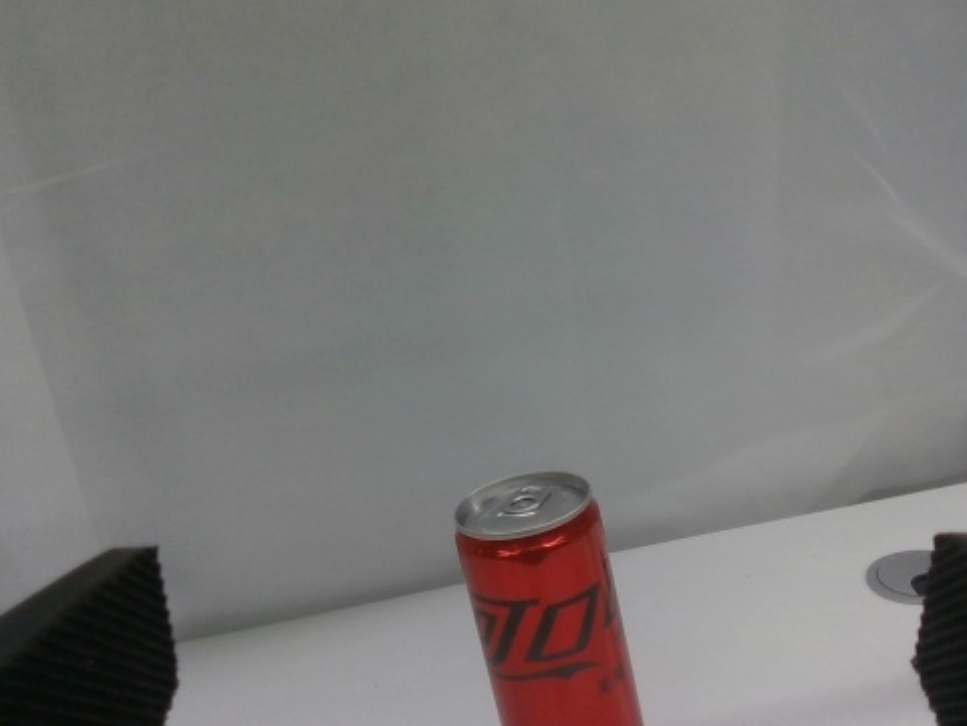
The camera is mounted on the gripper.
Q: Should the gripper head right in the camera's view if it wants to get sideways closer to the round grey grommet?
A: Yes
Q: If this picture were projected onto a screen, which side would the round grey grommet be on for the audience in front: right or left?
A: Right
